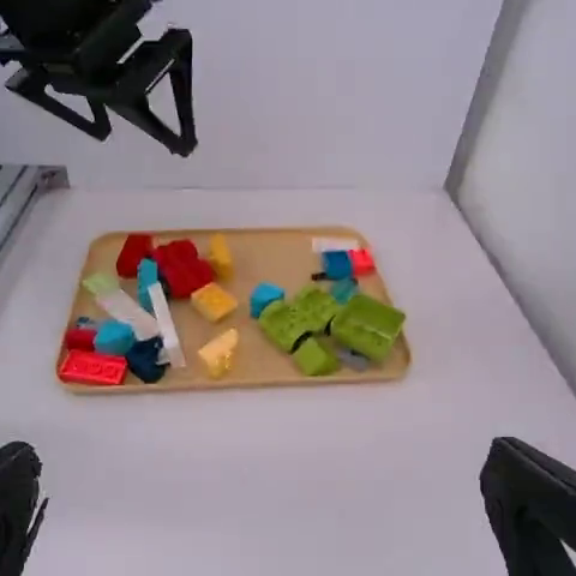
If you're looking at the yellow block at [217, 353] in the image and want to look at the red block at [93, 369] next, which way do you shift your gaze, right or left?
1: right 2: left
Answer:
2: left
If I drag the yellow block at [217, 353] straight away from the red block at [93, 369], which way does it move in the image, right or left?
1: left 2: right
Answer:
2: right
